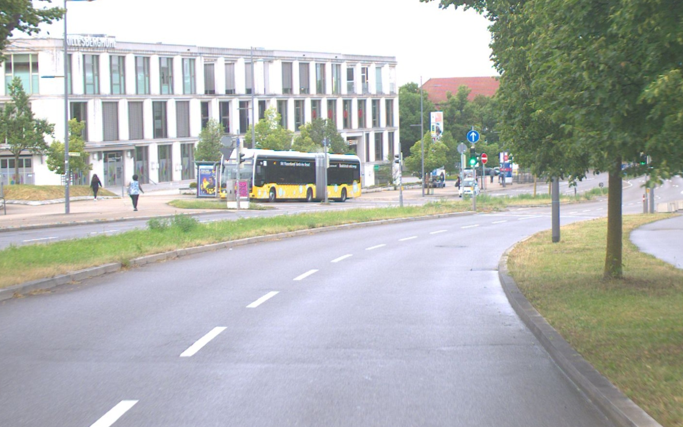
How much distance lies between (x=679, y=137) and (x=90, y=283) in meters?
14.4

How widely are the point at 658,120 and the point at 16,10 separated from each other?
38.0 feet

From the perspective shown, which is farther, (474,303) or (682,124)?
(474,303)

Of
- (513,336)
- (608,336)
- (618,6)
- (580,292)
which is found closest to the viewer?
(618,6)

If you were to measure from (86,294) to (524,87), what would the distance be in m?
6.68

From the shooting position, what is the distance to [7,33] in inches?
973

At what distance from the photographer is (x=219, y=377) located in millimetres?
13420

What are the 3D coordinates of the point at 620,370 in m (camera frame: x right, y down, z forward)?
(2.15, 1.21, 12.83)

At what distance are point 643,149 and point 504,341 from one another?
180 inches

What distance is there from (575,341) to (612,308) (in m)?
3.67

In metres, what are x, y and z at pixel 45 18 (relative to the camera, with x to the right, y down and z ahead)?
(-4.29, -2.81, 24.19)

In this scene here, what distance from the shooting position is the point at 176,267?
29.4 m

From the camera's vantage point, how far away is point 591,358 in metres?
13.9

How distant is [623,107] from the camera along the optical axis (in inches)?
487

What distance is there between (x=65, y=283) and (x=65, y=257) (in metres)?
4.37

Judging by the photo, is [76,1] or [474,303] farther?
[76,1]

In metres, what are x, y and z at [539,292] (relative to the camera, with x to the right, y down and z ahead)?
(2.62, 1.04, 22.02)

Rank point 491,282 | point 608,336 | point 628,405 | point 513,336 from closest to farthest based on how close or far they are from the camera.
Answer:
point 628,405 < point 608,336 < point 513,336 < point 491,282

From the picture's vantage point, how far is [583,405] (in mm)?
11784

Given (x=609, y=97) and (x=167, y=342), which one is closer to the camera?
(x=609, y=97)

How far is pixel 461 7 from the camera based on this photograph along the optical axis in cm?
2198

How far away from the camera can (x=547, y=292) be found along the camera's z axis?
72.2ft

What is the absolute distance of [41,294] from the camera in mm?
22353
